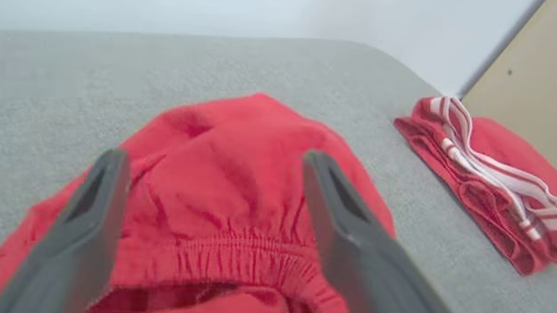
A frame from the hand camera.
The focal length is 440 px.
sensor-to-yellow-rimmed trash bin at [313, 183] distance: No yellow-rimmed trash bin visible.
3D distance between the spot at [397, 24] and the spot at [115, 123]: 0.79 m.
elastic waistband pixel: [207, 254]
